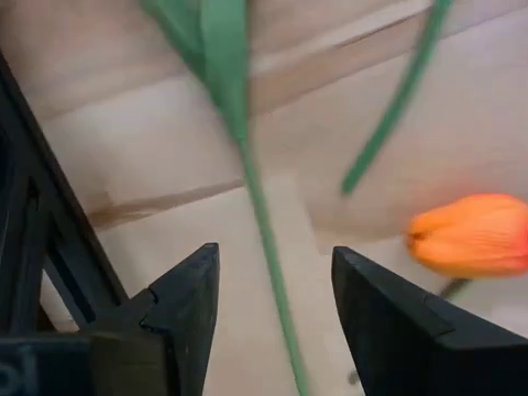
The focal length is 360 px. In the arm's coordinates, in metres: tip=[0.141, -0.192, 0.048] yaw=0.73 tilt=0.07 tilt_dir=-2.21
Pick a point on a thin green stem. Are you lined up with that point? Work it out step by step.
Thin green stem: at (267, 248)
Where the gripper would land: (278, 199)
Gap right in the image ≈ -0.004 m
Gap up in the image ≈ -0.024 m
Image right, in the arm's axes = (cos(yaw), sin(yaw)) = (cos(0.73), sin(0.73)) = (0.745, 0.667)
Image up, in the arm's axes = (-sin(yaw), cos(yaw)) = (-0.667, 0.745)
Move = gap right × image right + gap up × image up = -0.004 × (0.745, 0.667) + (-0.024) × (-0.667, 0.745) = (0.013, -0.021) m
New position = tip + move = (0.141, -0.192) + (0.013, -0.021) = (0.154, -0.213) m
Distance to move = √(0.013² + (-0.021)²) = 0.025 m
Lined up (within 0.02 m)? 0.025 ≥ 0.02, so no
